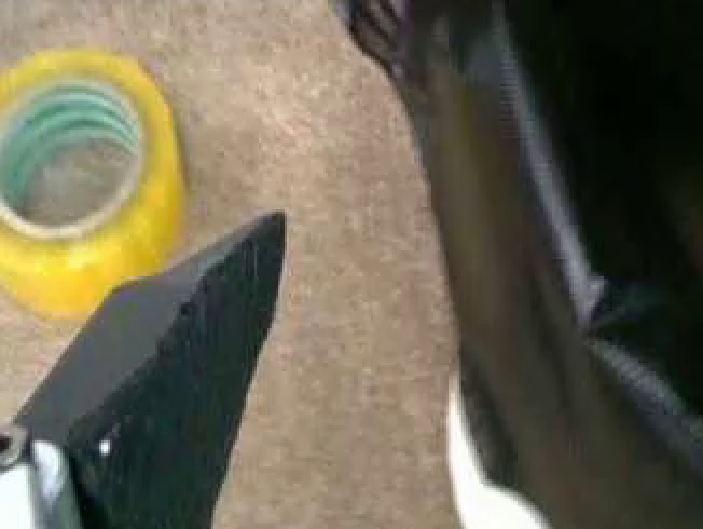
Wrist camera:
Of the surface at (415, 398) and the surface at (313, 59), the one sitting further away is the surface at (313, 59).
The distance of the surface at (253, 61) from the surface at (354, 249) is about 5 in.
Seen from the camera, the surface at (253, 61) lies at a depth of 21 in.
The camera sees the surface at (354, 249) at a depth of 19 in.
